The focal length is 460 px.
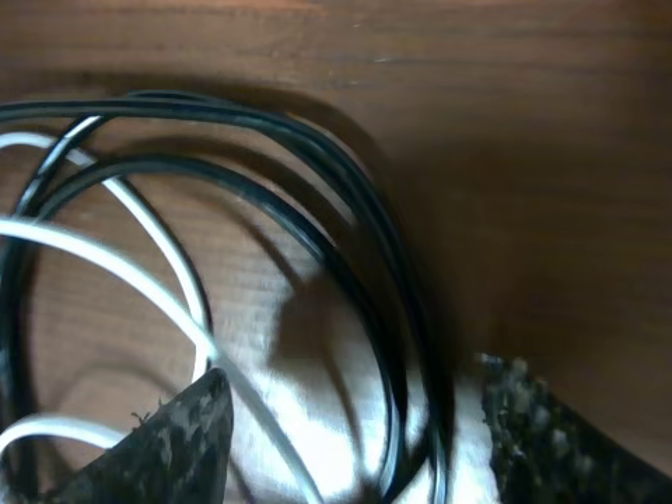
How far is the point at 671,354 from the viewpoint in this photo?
0.288 feet

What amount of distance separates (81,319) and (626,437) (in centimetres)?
13.8

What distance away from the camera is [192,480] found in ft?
0.262

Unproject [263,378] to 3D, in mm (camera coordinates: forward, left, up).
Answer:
(114, 18, -32)

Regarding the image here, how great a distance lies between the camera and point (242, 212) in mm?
110

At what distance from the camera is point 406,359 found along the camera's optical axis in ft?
0.338

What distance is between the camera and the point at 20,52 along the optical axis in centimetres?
12.3

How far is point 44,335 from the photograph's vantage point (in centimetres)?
13.4

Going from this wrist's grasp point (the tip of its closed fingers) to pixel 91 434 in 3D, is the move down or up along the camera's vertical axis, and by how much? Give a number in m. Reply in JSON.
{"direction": "down", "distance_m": 0.018}

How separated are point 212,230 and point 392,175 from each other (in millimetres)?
47

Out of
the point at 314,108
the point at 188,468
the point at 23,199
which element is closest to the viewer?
the point at 188,468

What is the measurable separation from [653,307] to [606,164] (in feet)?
0.098

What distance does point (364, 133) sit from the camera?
0.099 meters

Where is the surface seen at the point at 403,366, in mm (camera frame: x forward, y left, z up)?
(104, -16, -26)

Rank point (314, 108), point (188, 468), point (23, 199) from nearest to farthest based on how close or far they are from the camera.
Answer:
point (188, 468), point (314, 108), point (23, 199)

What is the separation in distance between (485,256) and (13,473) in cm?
15.7

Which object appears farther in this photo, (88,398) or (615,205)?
(88,398)

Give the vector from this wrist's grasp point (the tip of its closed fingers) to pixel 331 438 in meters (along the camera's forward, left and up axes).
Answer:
(0.016, 0.003, -0.011)

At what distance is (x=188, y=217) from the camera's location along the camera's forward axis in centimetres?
11.5

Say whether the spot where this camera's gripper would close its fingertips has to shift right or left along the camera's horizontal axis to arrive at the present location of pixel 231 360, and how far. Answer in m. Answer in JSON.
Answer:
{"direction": "left", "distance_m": 0.029}

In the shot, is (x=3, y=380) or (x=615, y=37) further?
(x=3, y=380)

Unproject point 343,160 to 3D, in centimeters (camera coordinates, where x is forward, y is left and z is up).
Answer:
(10.0, -0.2, 2.0)

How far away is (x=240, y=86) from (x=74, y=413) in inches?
4.15

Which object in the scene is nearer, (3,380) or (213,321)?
(213,321)

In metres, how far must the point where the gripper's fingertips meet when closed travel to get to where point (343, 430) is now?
0.018

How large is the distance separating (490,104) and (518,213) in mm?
23

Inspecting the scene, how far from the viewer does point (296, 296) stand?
10.9 centimetres
